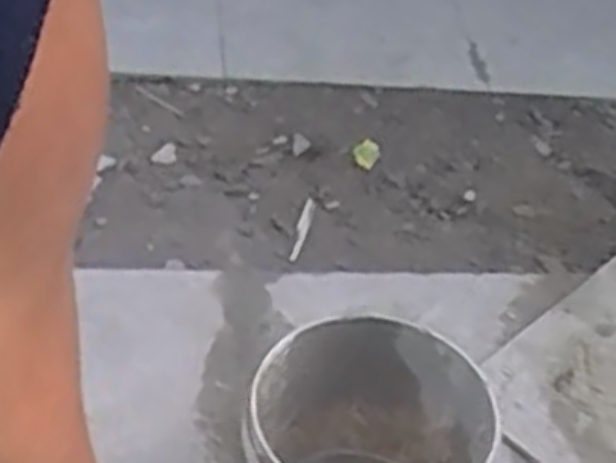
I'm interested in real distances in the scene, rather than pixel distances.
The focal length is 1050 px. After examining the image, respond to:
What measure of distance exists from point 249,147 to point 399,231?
364mm

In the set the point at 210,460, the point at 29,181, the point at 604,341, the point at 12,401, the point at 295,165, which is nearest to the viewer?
the point at 29,181

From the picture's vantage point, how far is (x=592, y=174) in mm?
2098

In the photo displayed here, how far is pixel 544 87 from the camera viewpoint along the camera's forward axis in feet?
7.394

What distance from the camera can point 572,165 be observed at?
7.044 feet

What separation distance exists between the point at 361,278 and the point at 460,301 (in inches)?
6.95

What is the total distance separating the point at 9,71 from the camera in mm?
211

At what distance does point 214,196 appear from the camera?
201.5 cm

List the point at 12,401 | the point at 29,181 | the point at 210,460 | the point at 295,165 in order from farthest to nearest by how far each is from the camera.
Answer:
the point at 295,165 → the point at 210,460 → the point at 12,401 → the point at 29,181

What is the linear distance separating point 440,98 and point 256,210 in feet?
1.749

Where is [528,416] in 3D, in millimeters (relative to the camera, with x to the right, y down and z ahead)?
(340, 285, 1586)

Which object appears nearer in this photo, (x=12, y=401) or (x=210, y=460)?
(x=12, y=401)

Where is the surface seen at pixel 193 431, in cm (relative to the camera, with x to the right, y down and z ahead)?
(-16.8, 29.7, 155.2)

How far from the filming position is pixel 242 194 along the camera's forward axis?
1993 millimetres

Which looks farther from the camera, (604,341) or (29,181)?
(604,341)

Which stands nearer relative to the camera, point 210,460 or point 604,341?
point 210,460

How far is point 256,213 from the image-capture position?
76.96 inches

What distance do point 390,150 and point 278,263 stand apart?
42.0 centimetres

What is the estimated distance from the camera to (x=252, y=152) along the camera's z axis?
2.115 m

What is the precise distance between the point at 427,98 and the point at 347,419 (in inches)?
38.47

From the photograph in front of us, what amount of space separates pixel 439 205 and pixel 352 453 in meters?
0.696

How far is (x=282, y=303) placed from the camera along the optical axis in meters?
1.787

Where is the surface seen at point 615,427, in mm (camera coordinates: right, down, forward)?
(472, 300, 1567)
